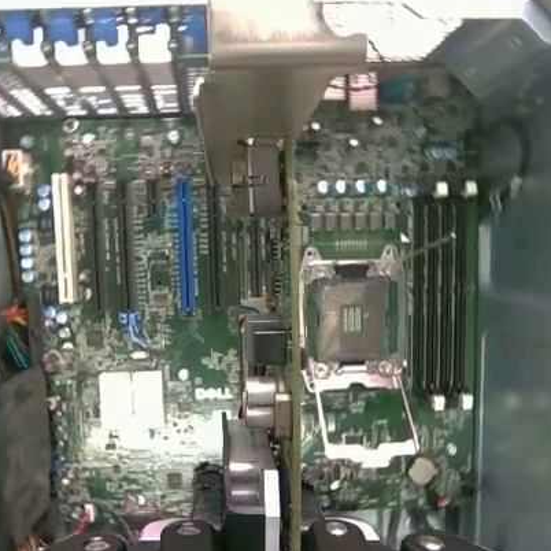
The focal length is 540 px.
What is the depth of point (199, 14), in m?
0.242
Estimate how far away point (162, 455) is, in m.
0.389
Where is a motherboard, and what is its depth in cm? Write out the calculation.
Pixel: (141, 267)
Edge pixels: (43, 333), (472, 286)
Span in pixels = sqrt((472 - 43)^2 + (333 - 286)^2) = 432 px
Physical span ≈ 30.5 cm
Distance from the camera = focal length * physical span / span in pixels = 540 * 30.5 / 432 = 38.1 cm
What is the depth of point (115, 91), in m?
0.315
